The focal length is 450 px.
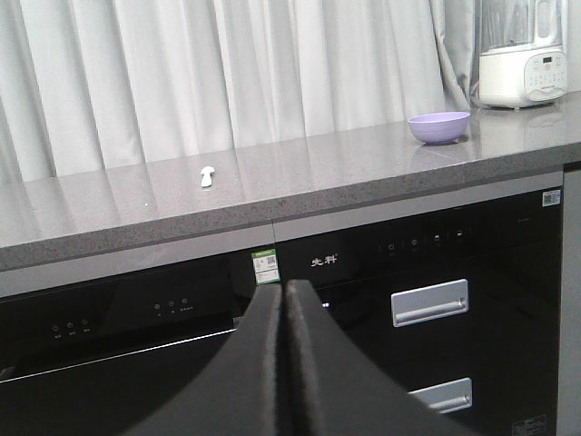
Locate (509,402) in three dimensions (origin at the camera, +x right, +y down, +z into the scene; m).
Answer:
(0.514, 0.457, 1.026)

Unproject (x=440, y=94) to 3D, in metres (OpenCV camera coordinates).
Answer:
(0.513, -0.339, 1.460)

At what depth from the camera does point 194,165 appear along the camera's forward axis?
3.900ft

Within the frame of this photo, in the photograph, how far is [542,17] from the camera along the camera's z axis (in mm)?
1292

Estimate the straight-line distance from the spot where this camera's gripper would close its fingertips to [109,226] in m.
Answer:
0.71

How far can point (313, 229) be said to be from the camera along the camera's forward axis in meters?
0.84

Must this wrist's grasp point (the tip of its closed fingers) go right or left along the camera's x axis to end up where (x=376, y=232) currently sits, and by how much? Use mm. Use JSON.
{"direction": "right", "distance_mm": 181}

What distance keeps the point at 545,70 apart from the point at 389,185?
2.557 ft

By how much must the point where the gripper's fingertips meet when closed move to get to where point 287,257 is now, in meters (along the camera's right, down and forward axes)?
(0.011, 0.078, 0.723)

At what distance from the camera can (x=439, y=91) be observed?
1.46m

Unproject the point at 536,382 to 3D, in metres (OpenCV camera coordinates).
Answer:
(0.574, 0.411, 1.023)

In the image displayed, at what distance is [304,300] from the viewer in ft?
0.35

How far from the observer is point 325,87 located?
4.554 feet

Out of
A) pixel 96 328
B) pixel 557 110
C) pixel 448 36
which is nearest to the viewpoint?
pixel 96 328

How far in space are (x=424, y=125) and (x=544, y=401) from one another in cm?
69.0

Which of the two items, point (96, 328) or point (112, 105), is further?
point (112, 105)

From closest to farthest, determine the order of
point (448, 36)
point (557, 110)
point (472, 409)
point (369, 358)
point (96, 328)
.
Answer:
point (96, 328), point (369, 358), point (472, 409), point (557, 110), point (448, 36)

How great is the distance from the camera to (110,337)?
32.31 inches

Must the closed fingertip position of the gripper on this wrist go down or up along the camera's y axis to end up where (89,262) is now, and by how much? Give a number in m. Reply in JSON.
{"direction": "down", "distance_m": 0.072}

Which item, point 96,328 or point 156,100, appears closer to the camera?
point 96,328

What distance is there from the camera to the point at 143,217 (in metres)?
0.79

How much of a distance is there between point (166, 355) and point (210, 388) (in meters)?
0.82

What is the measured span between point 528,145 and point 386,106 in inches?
24.07

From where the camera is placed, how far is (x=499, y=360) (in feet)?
3.24

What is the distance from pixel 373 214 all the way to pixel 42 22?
1.04 m

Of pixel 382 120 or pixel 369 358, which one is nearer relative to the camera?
pixel 369 358

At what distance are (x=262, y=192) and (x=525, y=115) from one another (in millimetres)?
817
